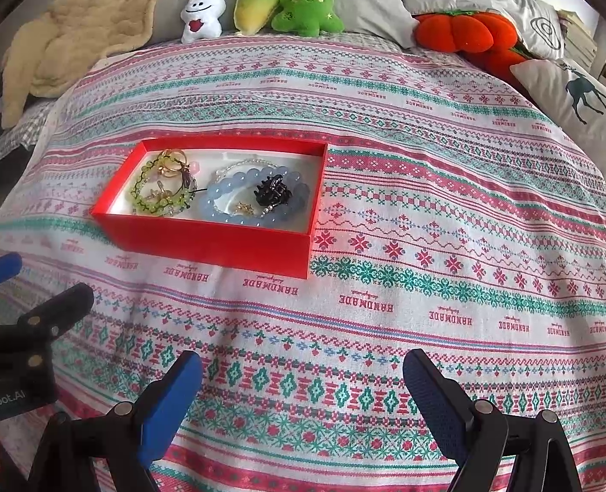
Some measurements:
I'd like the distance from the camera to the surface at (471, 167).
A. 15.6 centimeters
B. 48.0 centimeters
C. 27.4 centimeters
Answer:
C.
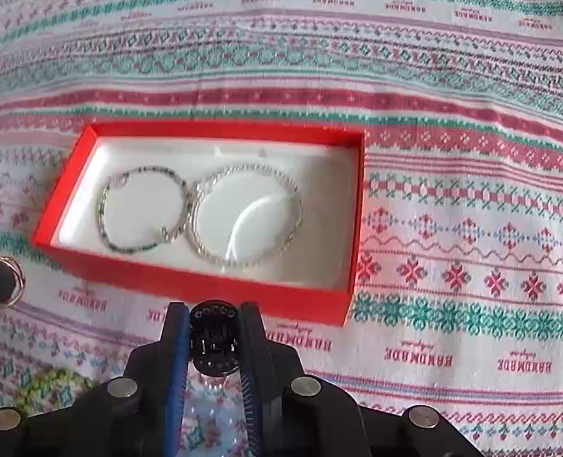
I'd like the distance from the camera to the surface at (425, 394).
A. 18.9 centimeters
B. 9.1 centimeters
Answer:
A.
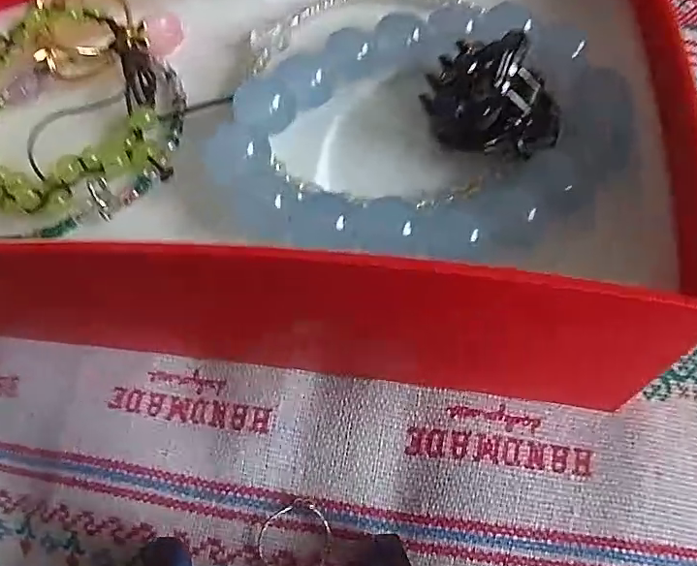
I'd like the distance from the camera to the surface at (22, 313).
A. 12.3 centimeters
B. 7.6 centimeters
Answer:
A.
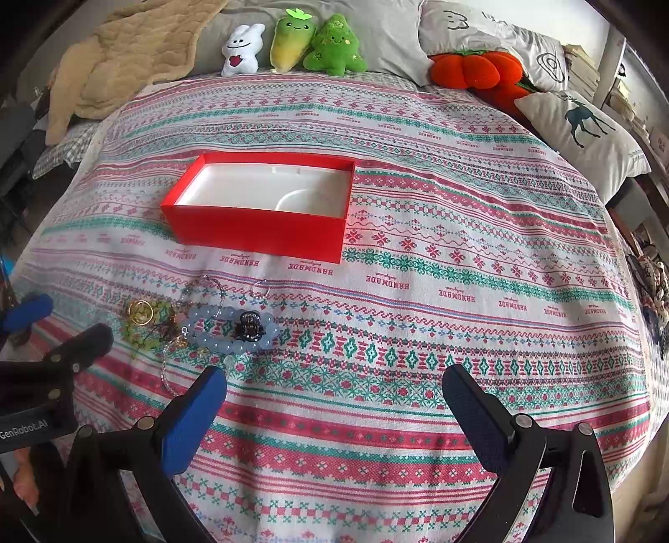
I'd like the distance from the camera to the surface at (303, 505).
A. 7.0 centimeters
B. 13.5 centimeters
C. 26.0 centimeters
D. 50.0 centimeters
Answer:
B.
